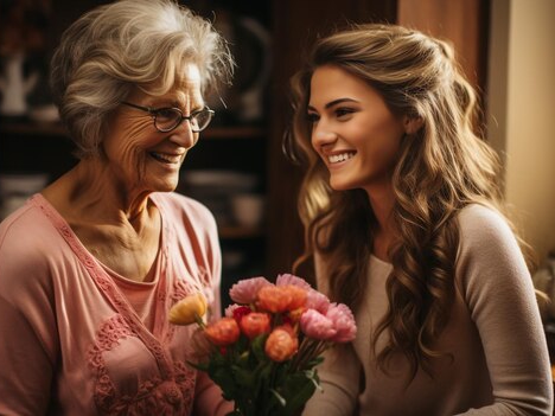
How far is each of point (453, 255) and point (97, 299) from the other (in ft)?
2.32

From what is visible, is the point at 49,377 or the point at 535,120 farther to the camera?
the point at 535,120

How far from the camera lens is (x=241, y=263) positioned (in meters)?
2.99

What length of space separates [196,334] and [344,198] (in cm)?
70

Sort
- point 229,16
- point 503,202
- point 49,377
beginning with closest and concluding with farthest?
1. point 49,377
2. point 503,202
3. point 229,16

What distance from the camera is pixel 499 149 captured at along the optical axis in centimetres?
225

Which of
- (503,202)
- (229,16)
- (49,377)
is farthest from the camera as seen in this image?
(229,16)

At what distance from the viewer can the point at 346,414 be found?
5.37 feet

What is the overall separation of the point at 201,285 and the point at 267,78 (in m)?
1.43

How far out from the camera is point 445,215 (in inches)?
60.5

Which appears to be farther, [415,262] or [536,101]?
[536,101]

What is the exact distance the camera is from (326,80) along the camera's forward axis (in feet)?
5.17

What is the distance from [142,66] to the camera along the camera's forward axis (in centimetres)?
138

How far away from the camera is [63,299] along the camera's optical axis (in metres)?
1.36

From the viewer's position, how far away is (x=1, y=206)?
2456mm

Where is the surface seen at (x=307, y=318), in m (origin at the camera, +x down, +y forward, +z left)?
(0.16, 1.10, -0.04)

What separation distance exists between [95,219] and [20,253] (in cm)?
17

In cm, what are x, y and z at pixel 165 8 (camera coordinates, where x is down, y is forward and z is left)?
(-39, 147, 22)

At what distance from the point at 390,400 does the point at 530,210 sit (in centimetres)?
99

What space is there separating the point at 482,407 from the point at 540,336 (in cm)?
21

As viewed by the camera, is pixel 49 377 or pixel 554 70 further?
pixel 554 70

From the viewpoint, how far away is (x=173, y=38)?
4.63 feet

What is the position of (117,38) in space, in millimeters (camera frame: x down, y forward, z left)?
(-313, 1376, 294)
